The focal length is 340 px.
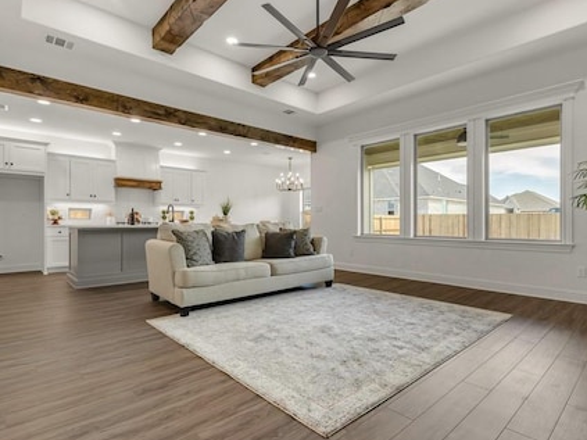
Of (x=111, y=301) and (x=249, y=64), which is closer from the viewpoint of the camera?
(x=111, y=301)

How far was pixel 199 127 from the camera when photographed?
5350 millimetres

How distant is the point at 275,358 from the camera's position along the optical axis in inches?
92.5

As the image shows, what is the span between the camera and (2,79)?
3.89 m

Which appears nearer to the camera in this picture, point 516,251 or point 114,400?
point 114,400

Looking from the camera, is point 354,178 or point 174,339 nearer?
point 174,339

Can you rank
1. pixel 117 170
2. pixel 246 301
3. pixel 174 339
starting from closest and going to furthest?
1. pixel 174 339
2. pixel 246 301
3. pixel 117 170

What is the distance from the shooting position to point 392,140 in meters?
5.97

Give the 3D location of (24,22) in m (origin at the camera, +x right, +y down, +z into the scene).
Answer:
(-2.59, -1.90, 3.39)

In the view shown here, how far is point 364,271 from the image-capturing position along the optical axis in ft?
20.2

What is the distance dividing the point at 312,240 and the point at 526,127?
321cm

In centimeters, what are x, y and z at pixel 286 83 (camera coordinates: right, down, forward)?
(-11, -225, 573)

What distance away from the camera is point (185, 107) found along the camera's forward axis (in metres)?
5.20

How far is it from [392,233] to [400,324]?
3033 millimetres

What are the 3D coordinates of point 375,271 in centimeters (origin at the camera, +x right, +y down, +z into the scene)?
(144, 90, 598)

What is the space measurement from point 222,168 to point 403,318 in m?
7.56

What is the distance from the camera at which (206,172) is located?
9.34 m

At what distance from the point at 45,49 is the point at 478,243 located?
19.1 ft

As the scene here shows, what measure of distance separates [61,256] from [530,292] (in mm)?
7993

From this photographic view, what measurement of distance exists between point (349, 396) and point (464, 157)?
432 cm

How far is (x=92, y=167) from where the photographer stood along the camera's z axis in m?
7.37

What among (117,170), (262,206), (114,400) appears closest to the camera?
(114,400)

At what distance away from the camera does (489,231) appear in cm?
472
